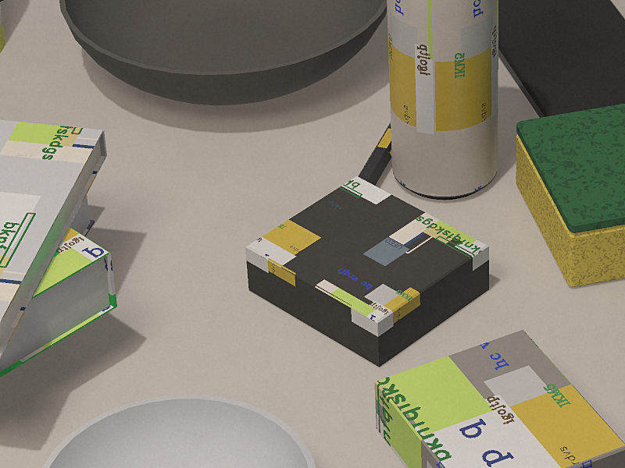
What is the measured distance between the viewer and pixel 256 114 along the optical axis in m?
1.219

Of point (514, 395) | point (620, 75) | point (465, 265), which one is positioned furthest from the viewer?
point (620, 75)

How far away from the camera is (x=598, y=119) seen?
1.132m

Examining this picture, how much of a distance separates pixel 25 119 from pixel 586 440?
40.1 centimetres

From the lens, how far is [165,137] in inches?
47.48

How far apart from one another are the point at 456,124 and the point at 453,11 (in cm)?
6.4

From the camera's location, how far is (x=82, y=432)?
0.985m

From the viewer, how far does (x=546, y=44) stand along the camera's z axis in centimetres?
124.5

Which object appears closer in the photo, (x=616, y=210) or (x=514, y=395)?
(x=514, y=395)

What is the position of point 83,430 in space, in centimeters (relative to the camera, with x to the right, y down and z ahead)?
(-9.7, 8.4, 98.6)

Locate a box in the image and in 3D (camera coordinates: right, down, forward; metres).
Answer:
(368, 270), at (0.026, 0.017, 1.064)

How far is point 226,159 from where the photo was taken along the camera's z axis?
1.188 metres

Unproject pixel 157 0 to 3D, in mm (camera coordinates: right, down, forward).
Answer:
(-87, -131, 1293)

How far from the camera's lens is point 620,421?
1.014 metres

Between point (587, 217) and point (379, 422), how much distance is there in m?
0.145

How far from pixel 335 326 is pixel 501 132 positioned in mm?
187

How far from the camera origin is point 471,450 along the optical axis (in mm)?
962

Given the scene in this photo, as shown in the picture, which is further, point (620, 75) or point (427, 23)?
point (620, 75)
